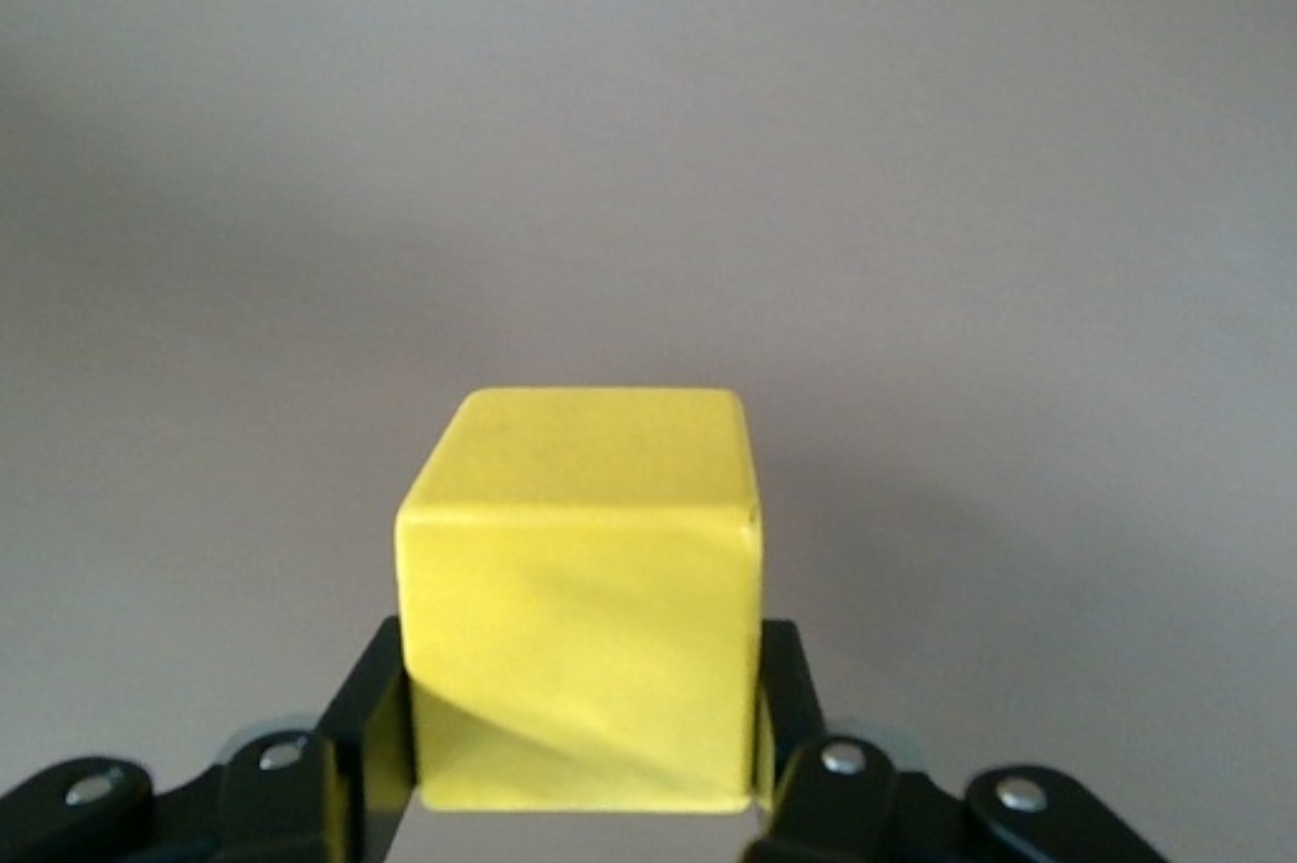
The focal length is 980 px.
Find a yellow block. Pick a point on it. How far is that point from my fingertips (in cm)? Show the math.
Where the fingertips would meet: pixel (595, 675), depth ≈ 16.4 cm
Yellow block: pixel (579, 528), depth ≈ 12.3 cm
Ahead = object depth − fingertip depth = 12.3 − 16.4 = -4.1 cm
Right of the fingertips ≈ 0.1 cm
Down from the fingertips ≈ -3.3 cm
Distance = √(ahead² + right² + down²) = √((-4.1)² + 0.1² + (-3.3)²) = 5.3 cm
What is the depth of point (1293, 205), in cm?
29.6
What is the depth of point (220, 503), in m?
0.355
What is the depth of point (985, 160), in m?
0.305
